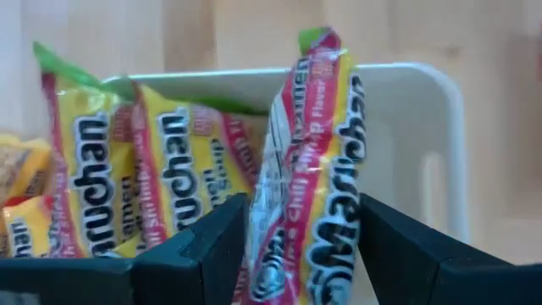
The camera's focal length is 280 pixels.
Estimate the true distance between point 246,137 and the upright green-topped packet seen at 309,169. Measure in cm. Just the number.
7.6
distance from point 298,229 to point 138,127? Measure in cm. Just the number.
9.5
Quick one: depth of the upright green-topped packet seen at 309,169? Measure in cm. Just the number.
9.4
